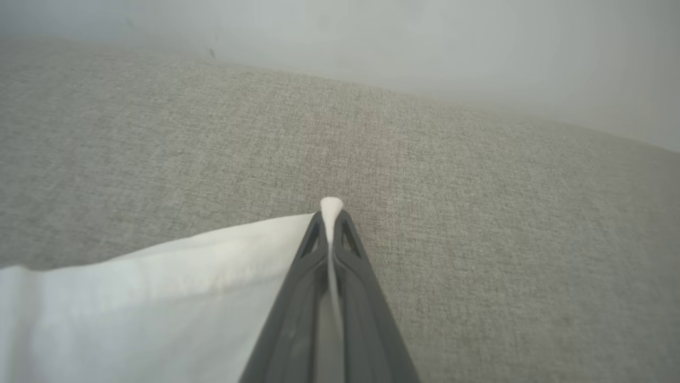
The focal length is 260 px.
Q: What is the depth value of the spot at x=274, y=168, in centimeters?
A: Around 11 centimeters.
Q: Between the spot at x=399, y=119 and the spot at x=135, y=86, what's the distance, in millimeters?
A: Around 129 millimeters.
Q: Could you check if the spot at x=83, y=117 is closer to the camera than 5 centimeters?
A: No.
